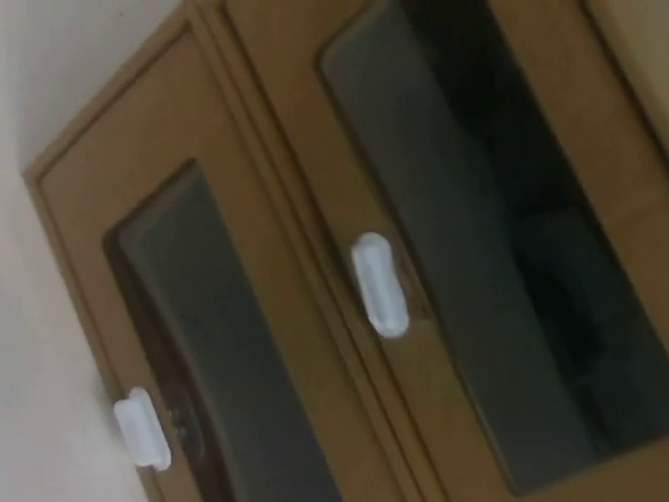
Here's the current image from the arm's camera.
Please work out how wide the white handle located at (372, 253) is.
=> ~0.015 m
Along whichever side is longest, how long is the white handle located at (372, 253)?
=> ~0.042 m
